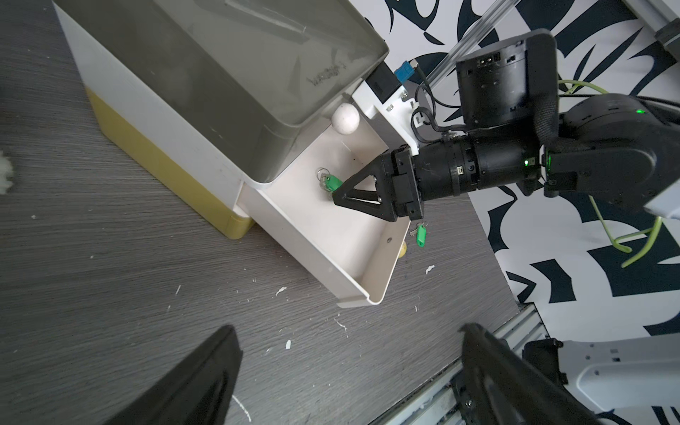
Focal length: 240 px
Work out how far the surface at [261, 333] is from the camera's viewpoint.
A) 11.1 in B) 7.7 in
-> A)
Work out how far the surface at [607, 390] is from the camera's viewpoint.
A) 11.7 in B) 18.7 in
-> A)
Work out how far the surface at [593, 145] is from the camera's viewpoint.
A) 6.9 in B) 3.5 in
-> A)
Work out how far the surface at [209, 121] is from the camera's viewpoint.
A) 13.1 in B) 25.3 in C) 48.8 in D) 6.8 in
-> D)
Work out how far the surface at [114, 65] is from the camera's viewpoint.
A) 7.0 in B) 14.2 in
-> A)
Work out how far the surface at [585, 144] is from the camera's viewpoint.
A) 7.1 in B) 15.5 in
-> A)
